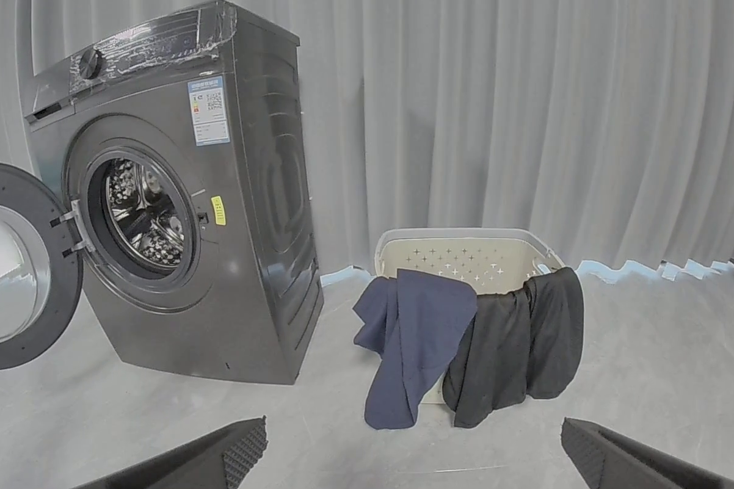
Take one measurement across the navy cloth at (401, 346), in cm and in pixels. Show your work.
Physical size ~ 17.3 cm
Edges: (363, 327), (445, 368)
Apparent size = sqrt((445 - 363)**2 + (368 - 327)**2) = 92 px
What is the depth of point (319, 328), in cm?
98.9
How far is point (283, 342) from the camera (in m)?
0.704
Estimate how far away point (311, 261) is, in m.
0.947
